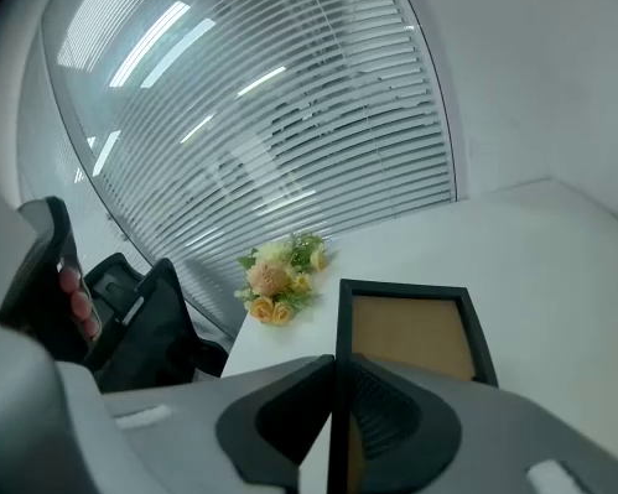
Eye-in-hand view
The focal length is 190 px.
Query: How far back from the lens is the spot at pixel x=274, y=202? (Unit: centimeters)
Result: 50.9 centimeters, roughly.
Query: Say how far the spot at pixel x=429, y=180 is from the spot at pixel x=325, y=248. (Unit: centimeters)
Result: It's about 31.8 centimeters.
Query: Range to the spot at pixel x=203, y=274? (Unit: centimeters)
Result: The spot at pixel x=203, y=274 sits about 72.2 centimeters away.
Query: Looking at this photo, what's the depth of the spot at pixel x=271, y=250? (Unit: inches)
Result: Its depth is about 15.2 inches.
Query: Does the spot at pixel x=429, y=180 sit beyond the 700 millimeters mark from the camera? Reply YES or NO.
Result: NO
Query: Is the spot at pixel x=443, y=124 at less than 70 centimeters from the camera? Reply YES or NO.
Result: YES
